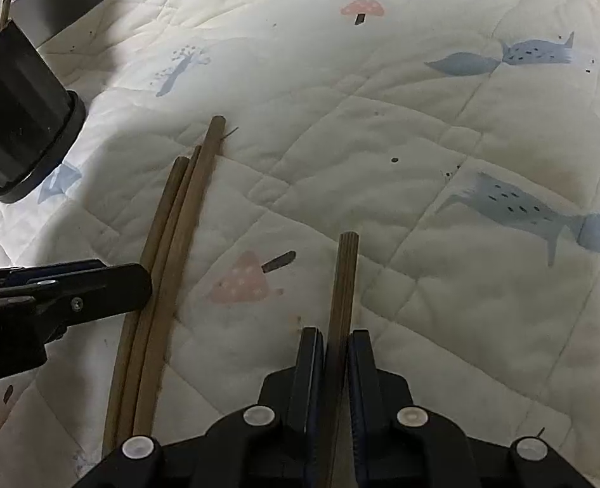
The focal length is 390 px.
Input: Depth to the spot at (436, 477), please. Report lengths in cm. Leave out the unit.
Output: 5.8
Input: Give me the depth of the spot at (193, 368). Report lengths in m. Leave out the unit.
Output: 0.142
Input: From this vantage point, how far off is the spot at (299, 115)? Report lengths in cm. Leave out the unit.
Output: 19.4
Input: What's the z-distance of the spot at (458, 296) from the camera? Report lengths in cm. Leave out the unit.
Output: 12.6
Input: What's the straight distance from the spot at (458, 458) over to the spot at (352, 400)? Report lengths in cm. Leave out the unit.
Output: 3.3
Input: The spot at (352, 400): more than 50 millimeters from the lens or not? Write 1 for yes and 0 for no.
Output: 1
